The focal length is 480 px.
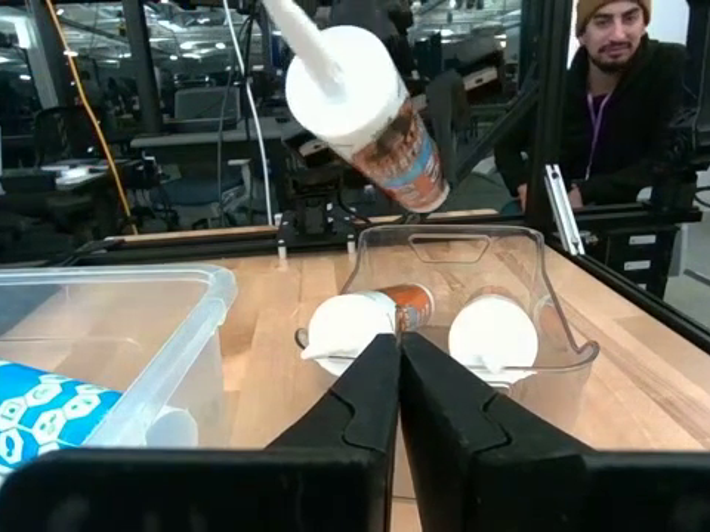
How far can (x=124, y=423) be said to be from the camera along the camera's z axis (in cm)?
16.4

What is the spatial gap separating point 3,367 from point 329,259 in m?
0.510

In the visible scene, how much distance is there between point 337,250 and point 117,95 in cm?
265.1

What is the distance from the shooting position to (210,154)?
137.0 centimetres

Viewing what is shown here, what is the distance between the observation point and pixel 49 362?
0.962 feet

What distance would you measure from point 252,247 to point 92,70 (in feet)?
8.740

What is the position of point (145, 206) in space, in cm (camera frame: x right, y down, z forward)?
(-101.1, -28.9, 230.9)

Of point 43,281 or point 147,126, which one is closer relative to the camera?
point 43,281

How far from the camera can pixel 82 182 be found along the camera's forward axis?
2.218 metres

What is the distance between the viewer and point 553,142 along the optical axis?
2.369 ft

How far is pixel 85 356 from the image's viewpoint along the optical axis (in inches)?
11.54

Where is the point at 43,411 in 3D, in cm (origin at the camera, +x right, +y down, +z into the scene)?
(-13.7, 6.4, 20.8)

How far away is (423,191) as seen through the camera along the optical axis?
34.6 centimetres

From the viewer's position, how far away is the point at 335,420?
0.211 feet

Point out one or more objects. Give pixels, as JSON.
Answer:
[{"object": "person", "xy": [619, 89]}]

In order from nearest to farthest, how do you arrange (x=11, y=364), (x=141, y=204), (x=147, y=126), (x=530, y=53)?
1. (x=11, y=364)
2. (x=530, y=53)
3. (x=147, y=126)
4. (x=141, y=204)

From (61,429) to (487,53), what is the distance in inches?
14.08

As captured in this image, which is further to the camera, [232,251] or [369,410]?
[232,251]
